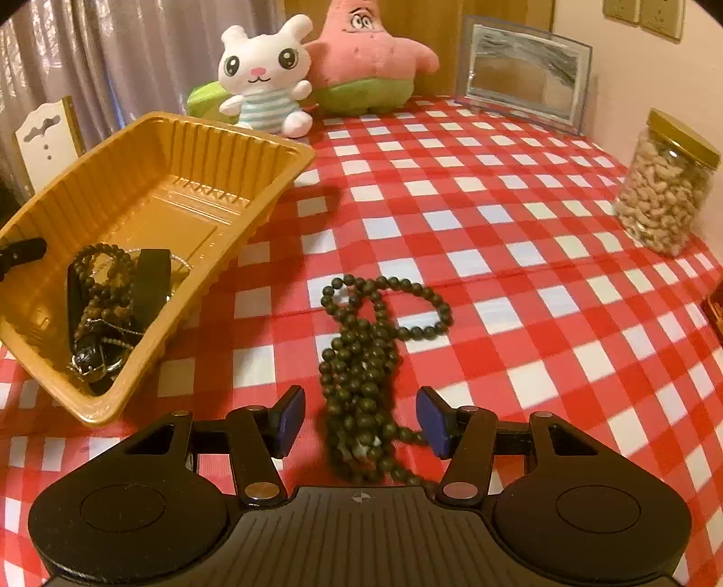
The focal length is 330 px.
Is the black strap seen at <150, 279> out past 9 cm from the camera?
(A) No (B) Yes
(B) Yes
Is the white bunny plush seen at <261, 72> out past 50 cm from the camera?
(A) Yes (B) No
(B) No
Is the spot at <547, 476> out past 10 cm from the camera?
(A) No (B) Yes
(A) No
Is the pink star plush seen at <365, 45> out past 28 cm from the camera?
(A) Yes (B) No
(A) Yes
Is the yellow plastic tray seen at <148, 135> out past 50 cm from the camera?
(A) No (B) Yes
(A) No
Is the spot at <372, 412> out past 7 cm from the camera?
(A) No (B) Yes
(B) Yes
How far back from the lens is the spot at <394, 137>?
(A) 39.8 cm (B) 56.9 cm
(A) 39.8 cm
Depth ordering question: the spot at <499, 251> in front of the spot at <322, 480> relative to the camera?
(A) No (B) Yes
(A) No
